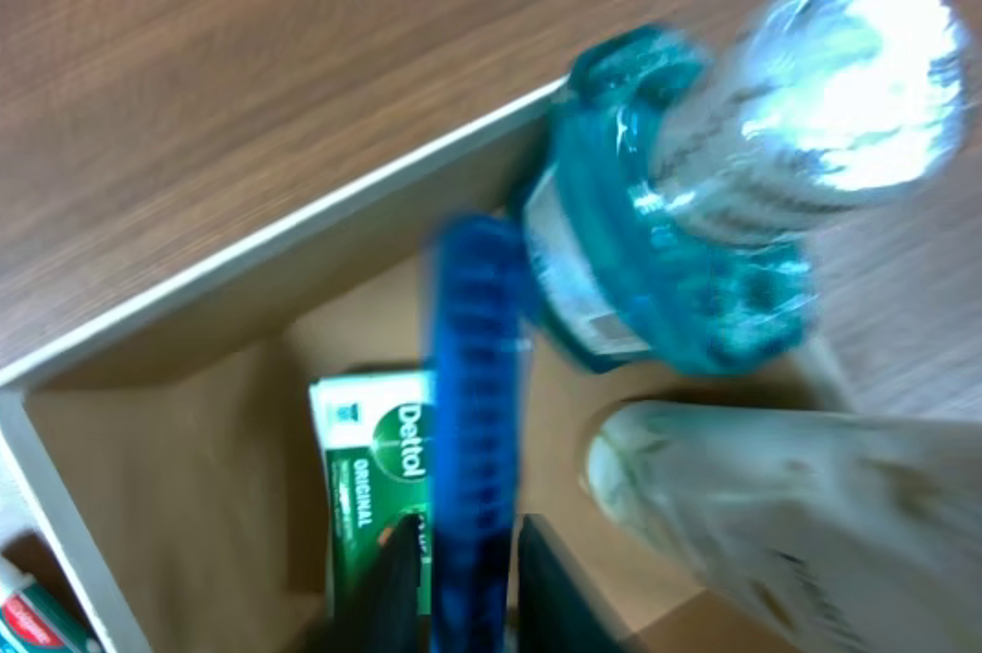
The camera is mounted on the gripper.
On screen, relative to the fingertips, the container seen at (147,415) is higher.
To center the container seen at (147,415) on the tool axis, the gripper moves 115mm left and 47mm down.
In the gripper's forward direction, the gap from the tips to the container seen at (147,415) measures 105mm.
